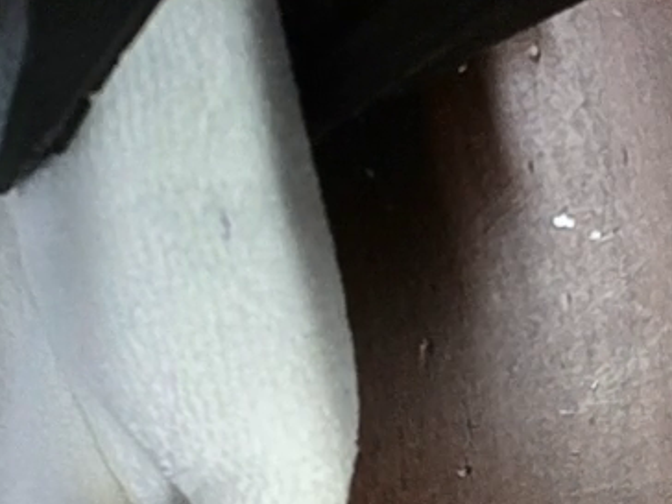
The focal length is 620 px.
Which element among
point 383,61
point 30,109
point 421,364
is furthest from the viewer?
point 421,364

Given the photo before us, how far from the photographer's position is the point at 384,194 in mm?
112

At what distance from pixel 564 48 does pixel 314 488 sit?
0.094 m

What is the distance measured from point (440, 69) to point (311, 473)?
57mm

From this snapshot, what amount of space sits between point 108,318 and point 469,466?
76mm

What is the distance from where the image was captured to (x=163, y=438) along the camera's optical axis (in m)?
0.069

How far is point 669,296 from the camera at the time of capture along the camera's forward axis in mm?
114

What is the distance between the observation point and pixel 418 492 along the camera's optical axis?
0.111m

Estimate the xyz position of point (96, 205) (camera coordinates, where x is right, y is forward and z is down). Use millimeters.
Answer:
(-27, 66, -5)

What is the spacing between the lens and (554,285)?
0.371ft

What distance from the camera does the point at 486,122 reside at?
0.113m

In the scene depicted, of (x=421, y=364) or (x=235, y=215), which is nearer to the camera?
(x=235, y=215)

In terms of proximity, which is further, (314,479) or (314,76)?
(314,76)

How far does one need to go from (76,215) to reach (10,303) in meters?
0.043

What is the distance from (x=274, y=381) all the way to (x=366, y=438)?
0.047 m

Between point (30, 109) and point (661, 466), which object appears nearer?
point (30, 109)

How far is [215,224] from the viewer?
0.069 metres

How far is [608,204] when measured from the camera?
114 mm

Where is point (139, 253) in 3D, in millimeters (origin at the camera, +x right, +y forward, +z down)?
(-22, 67, 0)

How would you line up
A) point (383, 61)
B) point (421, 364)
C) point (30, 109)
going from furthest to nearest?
point (421, 364), point (383, 61), point (30, 109)

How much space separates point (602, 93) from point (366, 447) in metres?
0.082

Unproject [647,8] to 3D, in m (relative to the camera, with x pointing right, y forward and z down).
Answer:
(0.068, 0.115, -0.050)

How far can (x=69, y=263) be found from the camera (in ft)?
0.225
